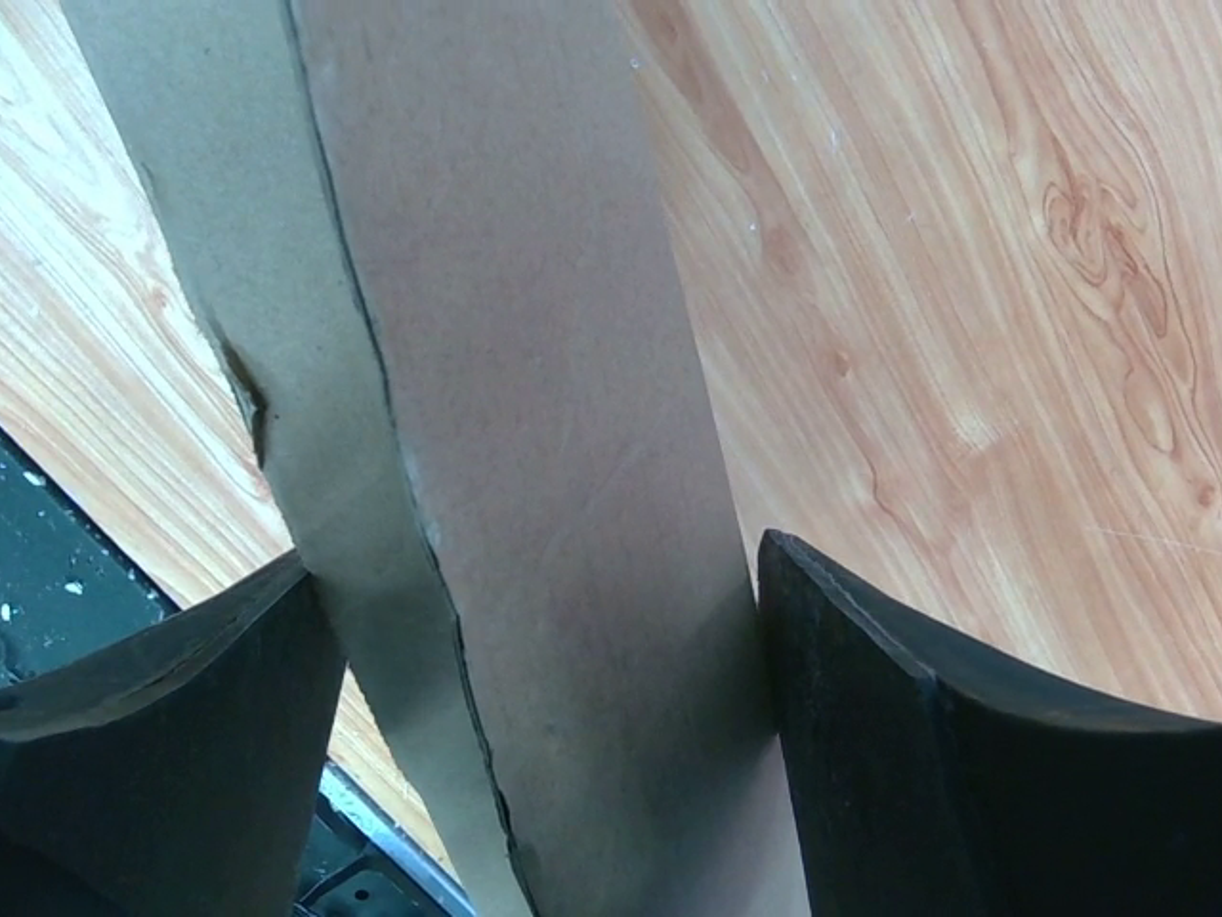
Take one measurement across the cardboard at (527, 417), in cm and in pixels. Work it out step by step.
Real size ≈ 6.7 cm
Edge pixels: (288, 519), (694, 347)
Size in pixels = sqrt((694 - 288)^2 + (519 - 347)^2) = 441 px
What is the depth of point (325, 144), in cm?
8.7
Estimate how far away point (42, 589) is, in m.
0.303
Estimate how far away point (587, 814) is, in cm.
11.5
